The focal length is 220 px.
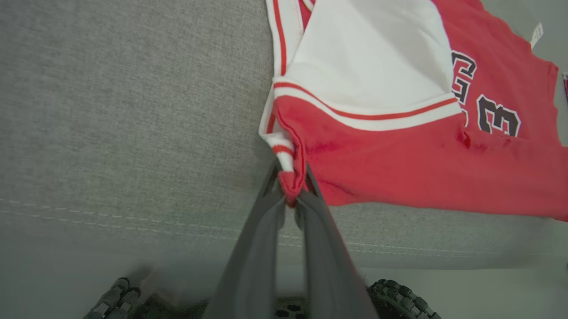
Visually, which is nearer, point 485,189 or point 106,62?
point 106,62

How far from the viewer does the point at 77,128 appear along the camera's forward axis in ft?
0.33

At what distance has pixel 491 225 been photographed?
0.21 metres

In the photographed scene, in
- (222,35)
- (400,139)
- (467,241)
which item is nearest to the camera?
(222,35)

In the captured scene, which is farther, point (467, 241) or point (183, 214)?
point (467, 241)

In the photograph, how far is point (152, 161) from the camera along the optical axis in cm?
11.1

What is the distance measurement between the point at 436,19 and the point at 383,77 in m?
0.07

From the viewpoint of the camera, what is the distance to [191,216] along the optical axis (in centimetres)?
12.1

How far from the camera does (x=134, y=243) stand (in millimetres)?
112

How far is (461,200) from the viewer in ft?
0.64

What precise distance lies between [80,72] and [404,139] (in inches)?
8.16

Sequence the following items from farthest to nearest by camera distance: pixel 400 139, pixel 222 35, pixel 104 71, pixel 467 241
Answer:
pixel 467 241 → pixel 400 139 → pixel 222 35 → pixel 104 71

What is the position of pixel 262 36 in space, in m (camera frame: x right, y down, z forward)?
(-0.013, -0.072, 0.133)

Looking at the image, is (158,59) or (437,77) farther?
(437,77)

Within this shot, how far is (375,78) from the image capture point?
0.16 metres

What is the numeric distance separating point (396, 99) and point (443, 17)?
0.370 ft

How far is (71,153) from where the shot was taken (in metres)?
0.10

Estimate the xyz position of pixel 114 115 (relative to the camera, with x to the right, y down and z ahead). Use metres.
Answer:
(-0.085, -0.018, 0.104)

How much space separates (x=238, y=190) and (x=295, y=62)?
0.09 meters

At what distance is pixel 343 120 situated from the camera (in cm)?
14.4

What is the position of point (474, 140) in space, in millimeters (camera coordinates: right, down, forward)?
(180, -10, 199)

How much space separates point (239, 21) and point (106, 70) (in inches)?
3.02

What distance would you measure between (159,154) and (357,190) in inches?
4.99
